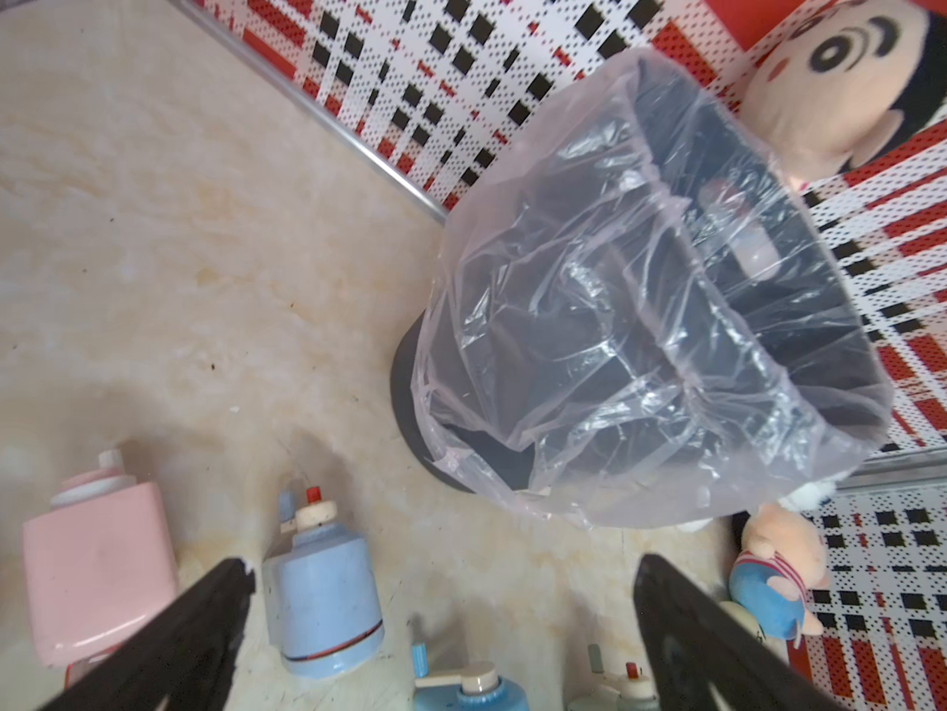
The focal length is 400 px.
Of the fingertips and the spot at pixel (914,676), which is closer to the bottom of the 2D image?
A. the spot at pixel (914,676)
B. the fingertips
A

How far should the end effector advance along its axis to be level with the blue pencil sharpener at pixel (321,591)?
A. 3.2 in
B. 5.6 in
A

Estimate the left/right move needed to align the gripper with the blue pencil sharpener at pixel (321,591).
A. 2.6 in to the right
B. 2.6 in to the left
B

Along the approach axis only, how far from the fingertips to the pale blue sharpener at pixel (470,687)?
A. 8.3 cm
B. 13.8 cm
A

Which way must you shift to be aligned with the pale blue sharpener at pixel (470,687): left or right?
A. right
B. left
A

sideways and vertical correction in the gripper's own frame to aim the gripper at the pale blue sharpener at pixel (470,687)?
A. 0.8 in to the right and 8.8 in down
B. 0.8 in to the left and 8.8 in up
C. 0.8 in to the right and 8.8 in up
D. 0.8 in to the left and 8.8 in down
A

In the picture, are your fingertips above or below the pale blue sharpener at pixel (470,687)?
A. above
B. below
A

